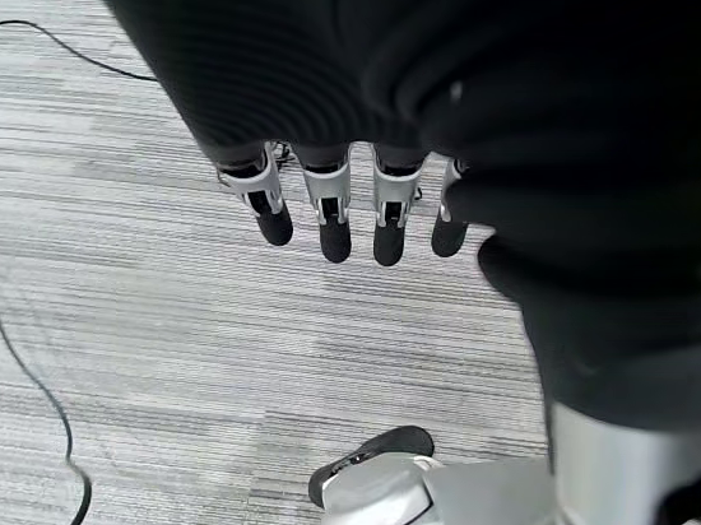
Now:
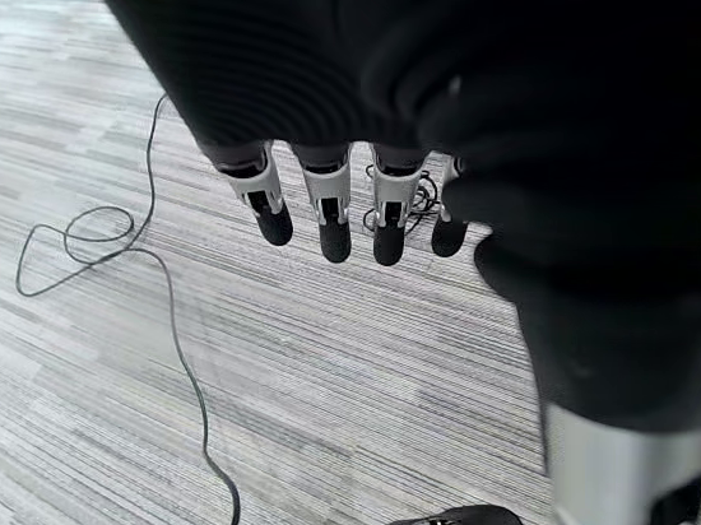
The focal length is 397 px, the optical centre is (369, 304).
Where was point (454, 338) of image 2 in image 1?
[341, 283]
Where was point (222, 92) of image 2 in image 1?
on the gripper
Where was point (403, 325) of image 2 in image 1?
[288, 281]
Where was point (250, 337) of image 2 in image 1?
[116, 329]
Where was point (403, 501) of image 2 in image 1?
[322, 448]
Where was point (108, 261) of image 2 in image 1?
out of view
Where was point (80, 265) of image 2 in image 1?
out of view
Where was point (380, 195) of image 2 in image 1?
on the gripper
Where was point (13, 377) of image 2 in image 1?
out of view
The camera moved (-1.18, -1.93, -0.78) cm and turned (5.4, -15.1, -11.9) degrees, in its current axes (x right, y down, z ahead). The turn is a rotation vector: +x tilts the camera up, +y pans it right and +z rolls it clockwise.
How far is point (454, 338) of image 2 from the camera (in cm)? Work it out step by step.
Same point in image 1: (341, 283)
Lens distortion: small
Without the rotation = (341, 283) rotated by (-5.4, 15.1, 11.9) degrees = (447, 326)
Shift in y = 326 - 338 = -12 px
Pixels from centre = 326 - 304 = 22 px
Depth = (focal length * move down - pixels from centre * move ahead) / shift = (397 * (-1.93) - 22 * (-0.78)) / (-12) = (-766.21 - (-17.16)) / (-12) = -749.05 / (-12) = 62.4 cm
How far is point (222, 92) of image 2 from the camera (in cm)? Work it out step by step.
Same point in image 1: it moves with the camera, so can't triangulate
Depth ≈ 6.3 cm
